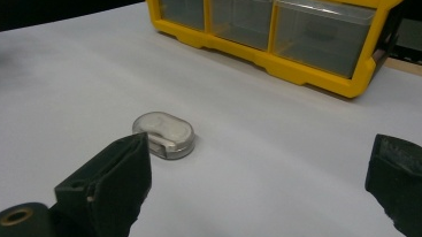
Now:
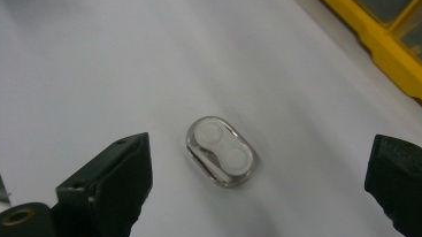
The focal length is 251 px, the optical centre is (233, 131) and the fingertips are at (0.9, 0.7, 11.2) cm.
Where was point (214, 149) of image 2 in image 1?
[158, 130]
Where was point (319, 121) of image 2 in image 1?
[241, 108]
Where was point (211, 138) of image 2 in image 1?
[153, 124]
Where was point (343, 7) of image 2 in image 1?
[235, 49]
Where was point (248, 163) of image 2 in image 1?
[189, 132]
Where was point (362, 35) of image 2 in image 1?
[255, 60]
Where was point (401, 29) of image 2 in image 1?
[275, 49]
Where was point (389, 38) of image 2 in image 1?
[271, 55]
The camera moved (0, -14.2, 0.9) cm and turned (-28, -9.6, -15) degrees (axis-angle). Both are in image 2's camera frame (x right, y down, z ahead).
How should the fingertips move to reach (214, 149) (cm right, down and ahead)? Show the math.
In image 1: (158, 130)
Lens distortion: small
With the camera's turn undone = (158, 130) rotated by (28, 9.6, 15) degrees = (215, -17)
Disparity in y = -17 − 149 = -166 px
Pixels from centre = -17 − 131 = -148 px
Depth = (focal length × move down − pixels from centre × move ahead) ÷ disparity = (251 × (-14.2) − (-148) × 0.9) ÷ (-166) = (-3564.2 − (-133.2)) ÷ (-166) = -3431 ÷ (-166) = 20.7 cm
Right of the camera = (x − centre x) × depth ÷ focal length = (214 − 233) × 20.7 ÷ 251 = -1.6 cm
Down from the camera = (y − centre y) × depth ÷ focal length = (149 − 131) × 20.7 ÷ 251 = 1.5 cm
From the fingertips = (right, down, depth) − fingertips = (-1.6, 1.5, 20.7) − (0.9, 0.7, 11.2) = (-2.5, 0.8, 9.5) cm
Would the fingertips close on that exact spot? no
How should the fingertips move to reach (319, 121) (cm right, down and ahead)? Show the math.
In image 1: (241, 108)
Lens distortion: small
With the camera's turn undone = (241, 108) rotated by (28, 9.6, 15) degrees = (315, -24)
Disparity in y = -24 − 121 = -145 px
Pixels from centre = -24 − 131 = -155 px
Depth = (focal length × move down − pixels from centre × move ahead) ÷ disparity = (251 × (-14.2) − (-155) × 0.9) ÷ (-145) = (-3564.2 − (-139.5)) ÷ (-145) = -3424.7 ÷ (-145) = 23.6 cm
Right of the camera = (x − centre x) × depth ÷ focal length = (319 − 233) × 23.6 ÷ 251 = 8.1 cm
Down from the camera = (y − centre y) × depth ÷ focal length = (121 − 131) × 23.6 ÷ 251 = -0.9 cm
From the fingertips = (right, down, depth) − fingertips = (8.1, -0.9, 23.6) − (0.9, 0.7, 11.2) = (7.2, -1.6, 12.4) cm
Would the fingertips close on that exact spot? no
